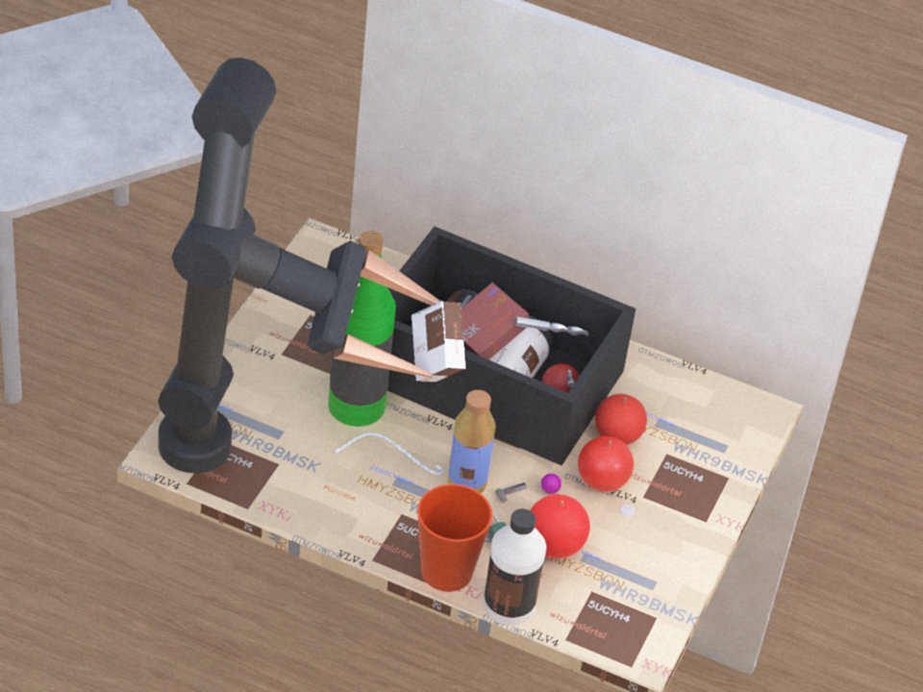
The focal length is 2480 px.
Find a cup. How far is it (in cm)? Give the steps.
Location: (452, 534)
Opposite edges: (454, 484), (454, 590)
Apparent size = 590 − 484 = 106 px
Real size ≈ 13.1 cm
Depth = focal length × real size / apparent size = 2480 × 13.1 / 106 = 306.5 cm
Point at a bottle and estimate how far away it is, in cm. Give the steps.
Location: (514, 570)
Opposite edges: (489, 562), (541, 571)
Apparent size = √((541 − 489)² + (571 − 562)²) = 53 px
Real size ≈ 6.3 cm
Depth = focal length × real size / apparent size = 2480 × 6.3 / 53 = 294.8 cm
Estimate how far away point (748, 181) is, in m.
3.364
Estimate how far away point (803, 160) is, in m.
3.302
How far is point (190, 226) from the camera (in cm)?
277.7
